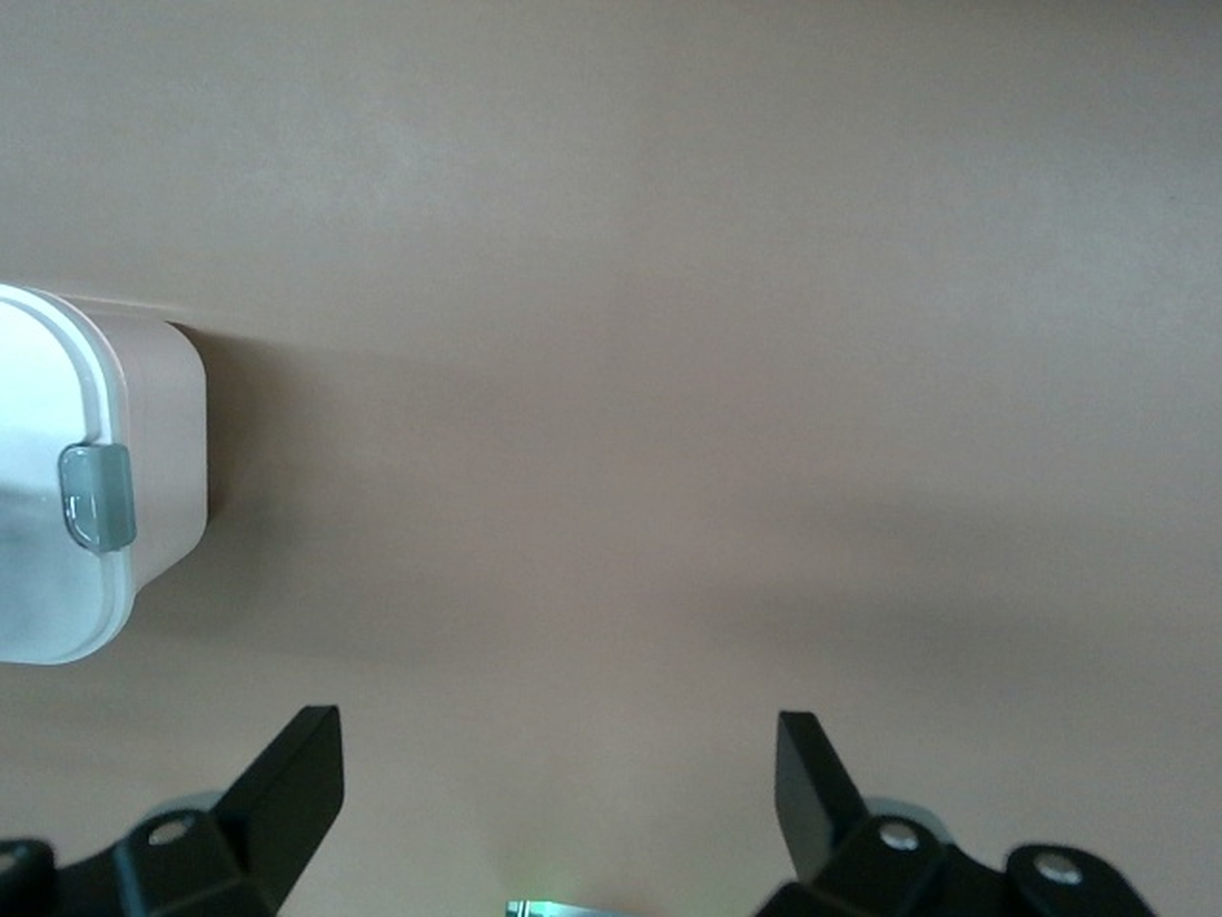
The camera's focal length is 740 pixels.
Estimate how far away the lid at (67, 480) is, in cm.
45.3
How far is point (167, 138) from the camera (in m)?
0.536
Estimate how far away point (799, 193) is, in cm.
52.9
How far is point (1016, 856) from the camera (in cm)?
10.0
